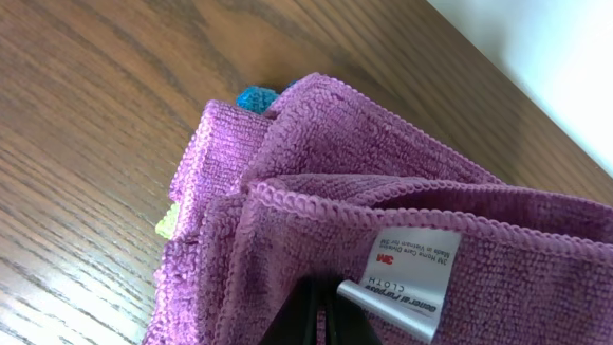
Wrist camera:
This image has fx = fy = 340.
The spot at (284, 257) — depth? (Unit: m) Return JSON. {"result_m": 0.106}
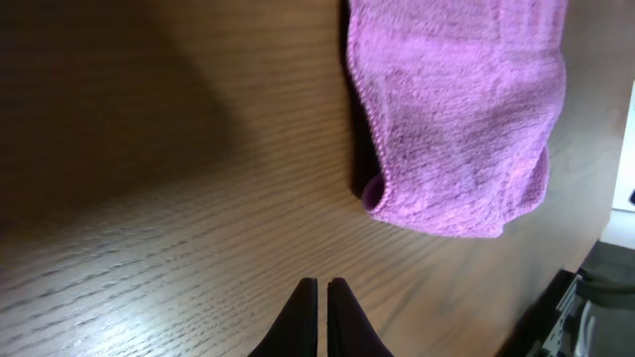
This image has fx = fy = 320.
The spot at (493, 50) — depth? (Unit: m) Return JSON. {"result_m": 0.228}
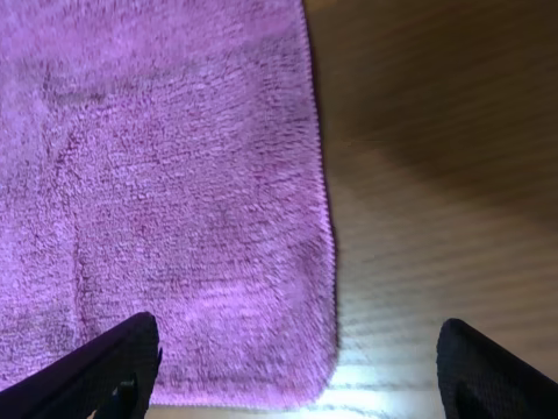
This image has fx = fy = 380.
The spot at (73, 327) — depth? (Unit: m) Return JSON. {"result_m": 0.199}
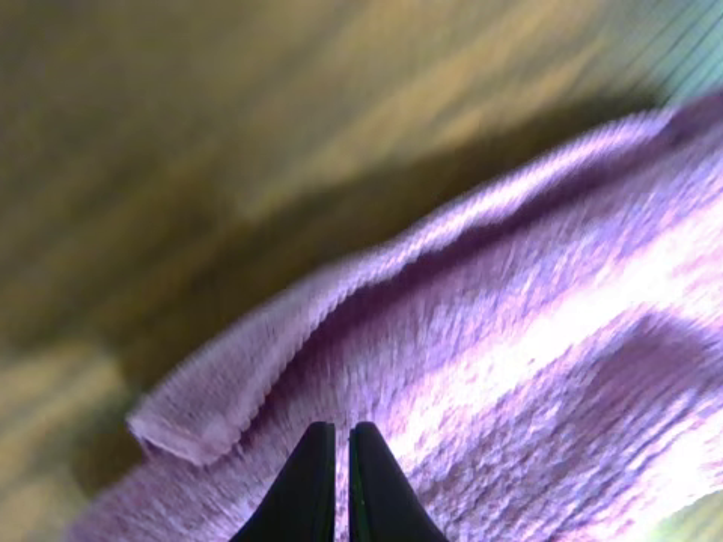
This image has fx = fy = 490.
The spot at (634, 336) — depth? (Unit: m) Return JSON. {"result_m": 0.144}
